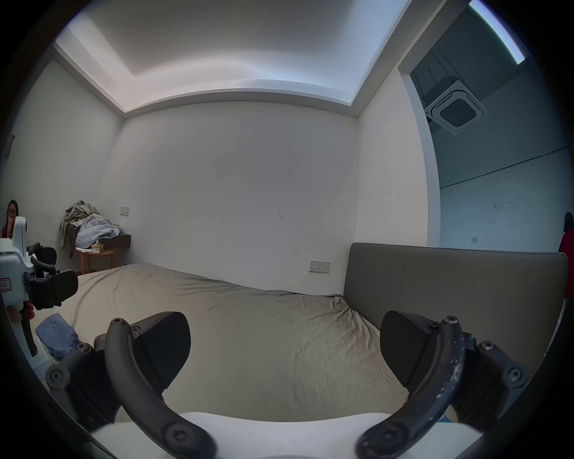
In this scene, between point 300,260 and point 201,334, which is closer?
point 201,334

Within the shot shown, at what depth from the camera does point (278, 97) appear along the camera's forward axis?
1.382 meters

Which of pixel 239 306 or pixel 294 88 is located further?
pixel 294 88

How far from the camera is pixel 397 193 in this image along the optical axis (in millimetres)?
877

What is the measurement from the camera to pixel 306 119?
1.466m

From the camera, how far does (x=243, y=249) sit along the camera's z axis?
4.551ft

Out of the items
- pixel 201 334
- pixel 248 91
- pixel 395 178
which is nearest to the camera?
pixel 201 334

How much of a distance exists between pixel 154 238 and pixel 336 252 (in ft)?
5.715

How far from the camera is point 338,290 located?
140.5cm

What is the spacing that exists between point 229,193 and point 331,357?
4.528 ft

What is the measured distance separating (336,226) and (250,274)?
838 mm

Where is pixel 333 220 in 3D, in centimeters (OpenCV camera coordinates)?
(40.2, -8.0, 143.3)

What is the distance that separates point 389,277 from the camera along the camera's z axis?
30.46 inches

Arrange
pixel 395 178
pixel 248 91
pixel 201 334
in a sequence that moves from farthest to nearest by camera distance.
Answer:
pixel 248 91 → pixel 395 178 → pixel 201 334

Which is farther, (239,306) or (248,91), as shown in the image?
(248,91)

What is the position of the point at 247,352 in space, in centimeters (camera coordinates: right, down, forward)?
(-15.3, 47.9, 54.1)

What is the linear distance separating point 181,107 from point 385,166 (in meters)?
2.231

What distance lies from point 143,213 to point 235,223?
1.061 metres

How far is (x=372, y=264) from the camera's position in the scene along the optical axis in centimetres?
98.2

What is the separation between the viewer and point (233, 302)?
3.266ft

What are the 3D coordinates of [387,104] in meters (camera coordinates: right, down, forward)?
(0.772, -0.964, 0.915)

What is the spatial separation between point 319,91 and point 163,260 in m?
2.318

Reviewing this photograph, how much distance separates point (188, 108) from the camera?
4.635 feet
